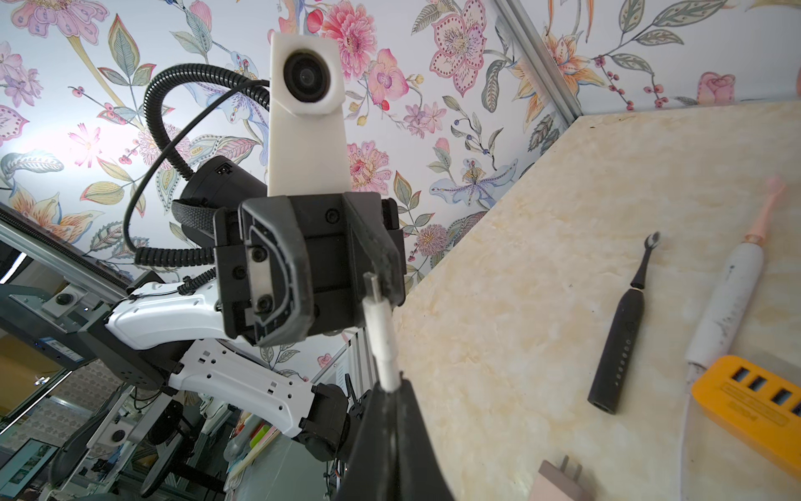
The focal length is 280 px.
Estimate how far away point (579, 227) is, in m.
0.462
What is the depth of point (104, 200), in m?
0.602
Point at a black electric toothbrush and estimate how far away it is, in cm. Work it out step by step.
Position in the image: (615, 357)
Endpoints: (600, 409), (653, 233)
Apparent size = sqrt((653 - 600)^2 + (409 - 233)^2) = 184 px
True size: about 21.6 cm
Distance = focal length * true size / apparent size = 280 * 21.6 / 184 = 32.9 cm
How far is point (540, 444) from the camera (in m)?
0.321
